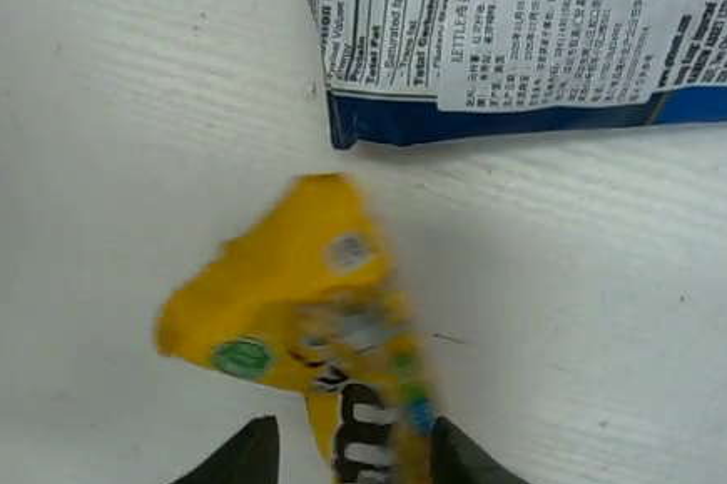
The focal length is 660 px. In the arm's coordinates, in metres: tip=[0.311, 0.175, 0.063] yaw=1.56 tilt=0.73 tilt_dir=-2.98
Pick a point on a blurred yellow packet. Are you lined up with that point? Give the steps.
Blurred yellow packet: pixel (313, 322)
Going straight down, the gripper lands at: (354, 415)
Gap right in the image ≈ -0.006 m
Gap up in the image ≈ 0.024 m
Image right, in the arm's axes = (cos(yaw), sin(yaw)) = (cos(1.56), sin(1.56)) = (0.011, 1.000)
Image up, in the arm's axes = (-sin(yaw), cos(yaw)) = (-1.000, 0.011)
Move = gap right × image right + gap up × image up = -0.006 × (0.011, 1.000) + 0.024 × (-1.000, 0.011) = (-0.024, -0.006) m
Target = tip + move = (0.311, 0.175) + (-0.024, -0.006) = (0.287, 0.169) m
Distance to move = √((-0.024)² + (-0.006)²) = 0.025 m
Lined up (within 0.02 m)? 0.025 ≥ 0.02, so no
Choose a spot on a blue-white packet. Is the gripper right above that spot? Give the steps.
Blue-white packet: pixel (562, 29)
Going straight down, the gripper lands at: (354, 415)
Gap right in the image ≈ 0.044 m
Gap up in the image ≈ 0.085 m
Image right, in the arm's axes = (cos(yaw), sin(yaw)) = (cos(1.56), sin(1.56)) = (0.011, 1.000)
Image up, in the arm's axes = (-sin(yaw), cos(yaw)) = (-1.000, 0.011)
Move = gap right × image right + gap up × image up = 0.044 × (0.011, 1.000) + 0.085 × (-1.000, 0.011) = (-0.085, 0.045) m
Target = tip + move = (0.311, 0.175) + (-0.085, 0.045) = (0.226, 0.220) m
Distance to move = √((-0.085)² + 0.045²) = 0.096 m
Lined up (within 0.02 m)? 0.096 ≥ 0.02, so no
